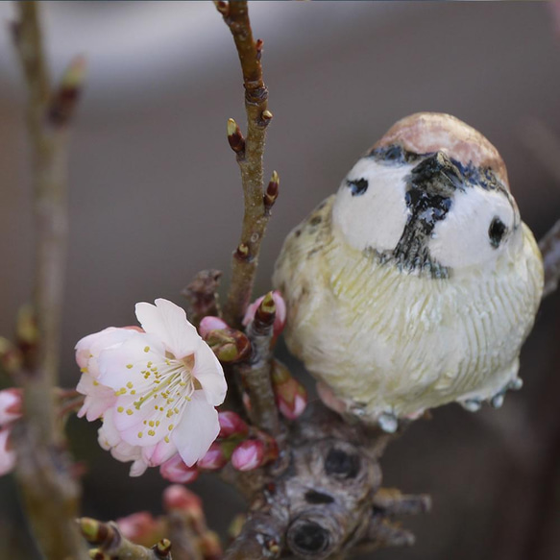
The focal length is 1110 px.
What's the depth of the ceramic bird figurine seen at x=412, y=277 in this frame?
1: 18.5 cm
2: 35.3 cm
1
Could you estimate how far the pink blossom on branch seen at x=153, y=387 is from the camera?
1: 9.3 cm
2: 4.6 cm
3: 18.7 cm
3
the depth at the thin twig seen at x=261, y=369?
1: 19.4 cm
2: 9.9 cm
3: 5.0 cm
1
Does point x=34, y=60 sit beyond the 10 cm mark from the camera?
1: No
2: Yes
2
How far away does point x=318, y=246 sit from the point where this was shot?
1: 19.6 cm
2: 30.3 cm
1
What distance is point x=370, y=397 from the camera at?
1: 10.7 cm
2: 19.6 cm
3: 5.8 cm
2
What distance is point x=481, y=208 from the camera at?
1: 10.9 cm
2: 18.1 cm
2
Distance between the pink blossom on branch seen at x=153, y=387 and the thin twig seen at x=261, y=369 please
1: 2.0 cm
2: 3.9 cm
1
